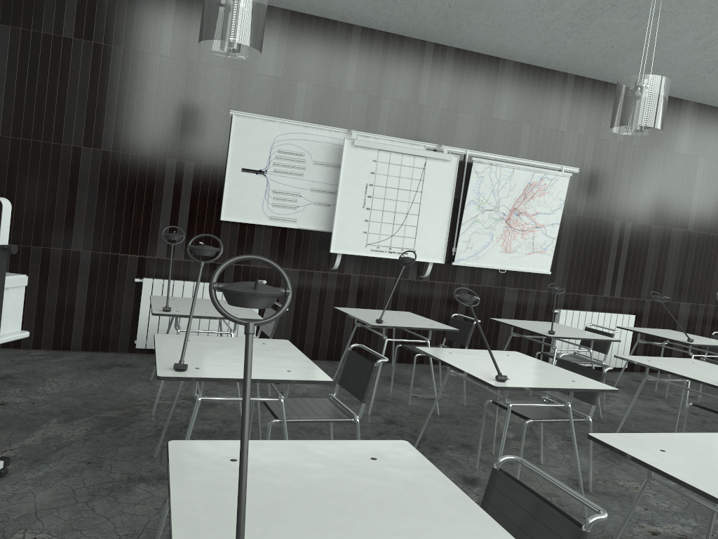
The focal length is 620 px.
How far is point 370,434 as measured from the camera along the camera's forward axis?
4029 mm

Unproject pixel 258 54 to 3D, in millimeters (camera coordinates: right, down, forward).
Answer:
(-605, -1292, 3737)

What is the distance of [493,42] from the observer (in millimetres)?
6235

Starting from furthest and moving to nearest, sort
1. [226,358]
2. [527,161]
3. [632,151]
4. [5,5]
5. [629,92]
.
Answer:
[632,151] > [527,161] > [5,5] > [629,92] > [226,358]

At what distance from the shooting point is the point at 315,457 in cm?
168

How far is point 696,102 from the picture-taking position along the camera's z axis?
7.34m

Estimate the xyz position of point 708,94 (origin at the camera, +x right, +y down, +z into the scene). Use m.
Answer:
(4.03, -2.02, 7.16)

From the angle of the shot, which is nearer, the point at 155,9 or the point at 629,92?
the point at 629,92

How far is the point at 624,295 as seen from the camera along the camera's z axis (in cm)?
725

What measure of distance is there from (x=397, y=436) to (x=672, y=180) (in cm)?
521

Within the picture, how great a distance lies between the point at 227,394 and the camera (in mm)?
4594

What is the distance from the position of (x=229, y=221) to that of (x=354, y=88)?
5.79 ft

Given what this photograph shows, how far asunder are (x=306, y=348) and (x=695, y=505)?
3.60 m

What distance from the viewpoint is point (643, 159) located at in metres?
7.16

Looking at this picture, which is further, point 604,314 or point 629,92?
point 604,314

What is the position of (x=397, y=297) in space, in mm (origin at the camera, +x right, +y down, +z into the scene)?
(389, 282, 6322)

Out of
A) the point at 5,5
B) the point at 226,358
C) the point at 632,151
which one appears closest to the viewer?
the point at 226,358

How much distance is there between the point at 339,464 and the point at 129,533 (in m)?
1.31

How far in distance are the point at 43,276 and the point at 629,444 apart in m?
4.80

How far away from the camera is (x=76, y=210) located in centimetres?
529

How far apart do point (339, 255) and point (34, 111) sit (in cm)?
286

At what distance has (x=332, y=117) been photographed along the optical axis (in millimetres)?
5957

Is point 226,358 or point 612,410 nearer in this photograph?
point 226,358
